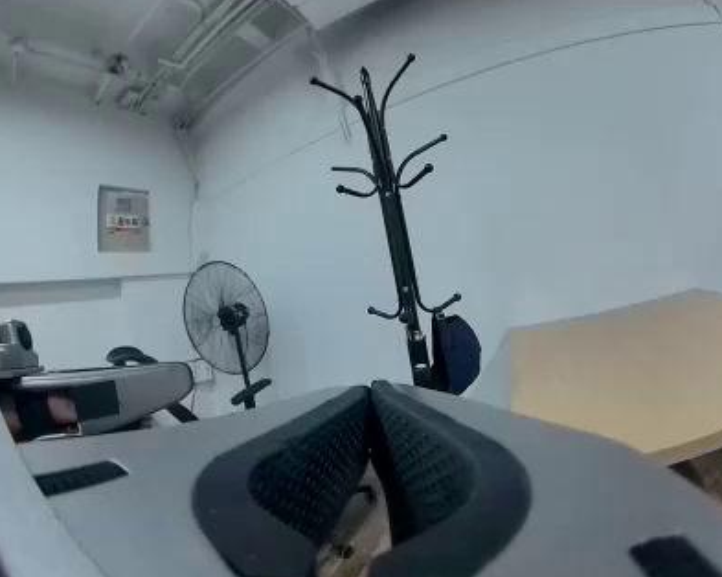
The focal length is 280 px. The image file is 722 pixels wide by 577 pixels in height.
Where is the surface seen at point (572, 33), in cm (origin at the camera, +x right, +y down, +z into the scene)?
(121.2, -138.5, 92.1)

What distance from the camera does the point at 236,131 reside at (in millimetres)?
2183

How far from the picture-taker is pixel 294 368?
2.12 meters

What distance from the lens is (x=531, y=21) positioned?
3.300ft

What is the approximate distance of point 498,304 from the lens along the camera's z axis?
1.39 m

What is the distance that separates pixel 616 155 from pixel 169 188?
3.50 meters

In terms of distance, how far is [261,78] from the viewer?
6.487 ft

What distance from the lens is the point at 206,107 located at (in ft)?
7.56

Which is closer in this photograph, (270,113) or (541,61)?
(541,61)

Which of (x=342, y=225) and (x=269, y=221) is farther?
(x=269, y=221)

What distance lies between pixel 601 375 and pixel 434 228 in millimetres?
1077

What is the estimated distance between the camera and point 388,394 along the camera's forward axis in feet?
0.36

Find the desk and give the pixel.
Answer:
(695, 350)

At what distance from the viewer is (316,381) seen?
80.14 inches

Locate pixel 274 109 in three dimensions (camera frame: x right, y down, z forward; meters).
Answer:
(-0.735, -1.465, 1.951)

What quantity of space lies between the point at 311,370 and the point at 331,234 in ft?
3.31

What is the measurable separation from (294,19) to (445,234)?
7.080 ft

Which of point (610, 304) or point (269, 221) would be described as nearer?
point (610, 304)
